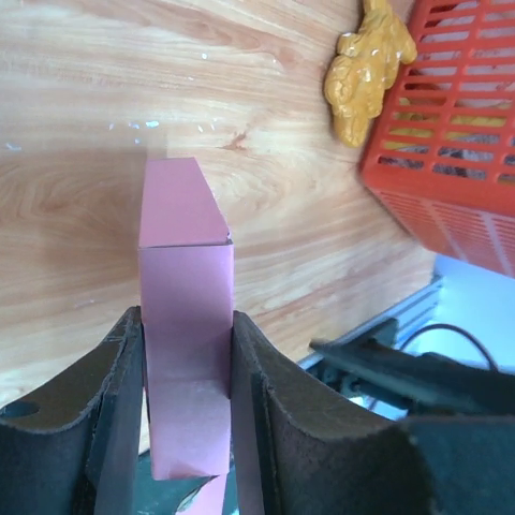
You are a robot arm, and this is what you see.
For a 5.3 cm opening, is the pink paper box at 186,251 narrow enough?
Yes.

